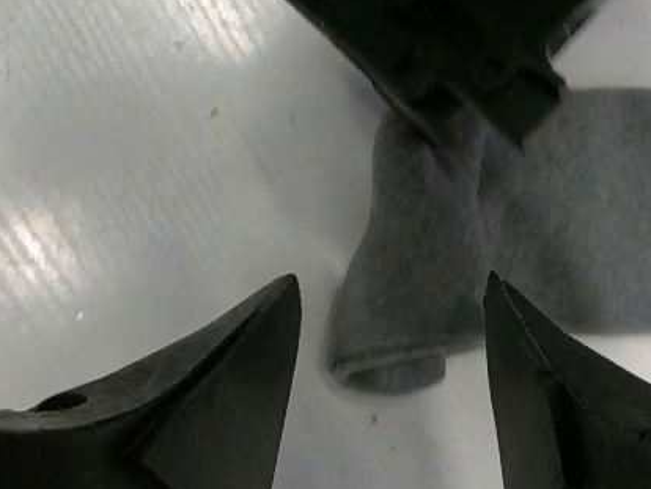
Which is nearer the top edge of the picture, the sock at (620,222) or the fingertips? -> The sock at (620,222)
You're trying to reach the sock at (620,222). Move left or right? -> Right
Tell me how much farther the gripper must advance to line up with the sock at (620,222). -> 0.059 meters
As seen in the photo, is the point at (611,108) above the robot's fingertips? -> Yes
